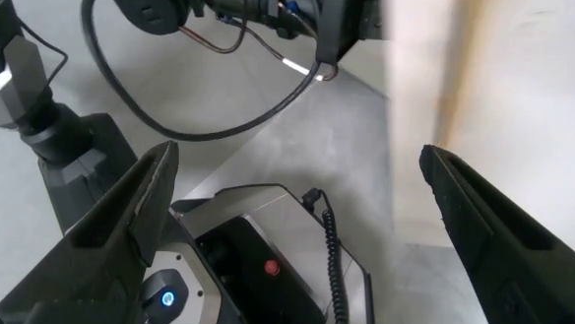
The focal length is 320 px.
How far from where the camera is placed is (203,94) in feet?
2.732

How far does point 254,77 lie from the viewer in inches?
35.60

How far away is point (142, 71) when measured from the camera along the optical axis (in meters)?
0.701

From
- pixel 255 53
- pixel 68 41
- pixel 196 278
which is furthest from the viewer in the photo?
pixel 255 53

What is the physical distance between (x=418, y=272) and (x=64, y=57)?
82.7cm

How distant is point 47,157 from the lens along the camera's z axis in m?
0.428

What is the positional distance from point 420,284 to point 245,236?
1.268 feet

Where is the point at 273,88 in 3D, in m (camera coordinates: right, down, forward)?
(-0.043, -0.223, 0.970)

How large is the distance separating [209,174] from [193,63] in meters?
0.389

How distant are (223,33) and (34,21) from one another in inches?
14.45

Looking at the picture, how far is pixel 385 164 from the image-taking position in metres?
0.837

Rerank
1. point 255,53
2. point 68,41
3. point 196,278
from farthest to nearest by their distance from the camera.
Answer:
point 255,53
point 68,41
point 196,278

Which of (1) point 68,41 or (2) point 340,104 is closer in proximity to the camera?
(1) point 68,41

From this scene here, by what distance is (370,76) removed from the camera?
896 mm

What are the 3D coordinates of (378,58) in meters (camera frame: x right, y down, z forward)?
(0.224, -0.255, 0.797)

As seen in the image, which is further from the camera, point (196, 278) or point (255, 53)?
point (255, 53)

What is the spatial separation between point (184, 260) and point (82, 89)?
0.481 m

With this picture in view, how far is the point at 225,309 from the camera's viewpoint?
36.2cm

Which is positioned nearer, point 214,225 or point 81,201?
point 81,201

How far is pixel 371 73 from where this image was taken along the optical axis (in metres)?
0.877

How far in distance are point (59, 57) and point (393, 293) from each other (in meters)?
0.827

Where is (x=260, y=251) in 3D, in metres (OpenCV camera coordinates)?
(-0.049, 0.162, 0.580)

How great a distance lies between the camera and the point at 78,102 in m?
0.656
